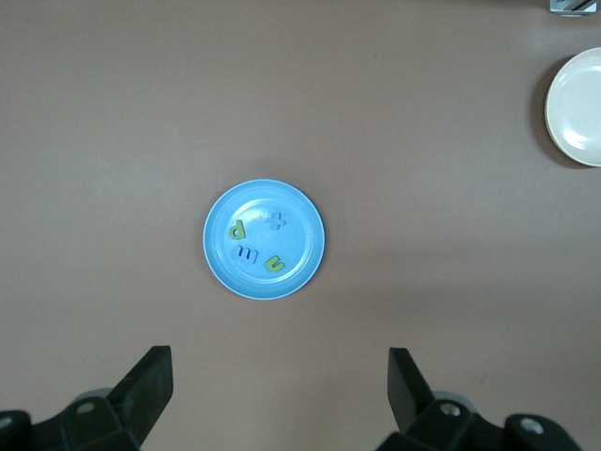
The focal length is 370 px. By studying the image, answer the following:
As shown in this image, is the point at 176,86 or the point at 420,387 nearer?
the point at 420,387

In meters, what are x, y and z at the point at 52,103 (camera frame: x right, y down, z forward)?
(-0.411, -0.203, 0.608)

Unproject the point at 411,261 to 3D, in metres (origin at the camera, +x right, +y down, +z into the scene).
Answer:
(0.194, 0.063, 0.640)

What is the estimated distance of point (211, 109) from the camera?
618mm

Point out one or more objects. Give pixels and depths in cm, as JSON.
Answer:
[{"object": "blue plate", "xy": [302, 234], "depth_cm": 62.6}]

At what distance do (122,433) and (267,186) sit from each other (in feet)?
1.759

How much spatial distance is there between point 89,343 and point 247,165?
0.410 m

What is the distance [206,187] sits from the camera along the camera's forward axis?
62.3cm

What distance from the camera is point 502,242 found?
646 mm

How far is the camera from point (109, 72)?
24.01 inches

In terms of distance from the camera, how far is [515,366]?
25.82 inches

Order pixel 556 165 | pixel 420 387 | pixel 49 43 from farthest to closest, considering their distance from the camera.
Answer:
pixel 556 165, pixel 49 43, pixel 420 387

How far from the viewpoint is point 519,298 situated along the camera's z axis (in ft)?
2.135

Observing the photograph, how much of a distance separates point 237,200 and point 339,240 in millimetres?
186

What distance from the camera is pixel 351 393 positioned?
64.7 centimetres

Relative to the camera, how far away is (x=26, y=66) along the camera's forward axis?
1.984 feet

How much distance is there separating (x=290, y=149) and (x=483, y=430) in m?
0.561

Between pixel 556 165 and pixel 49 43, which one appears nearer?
pixel 49 43
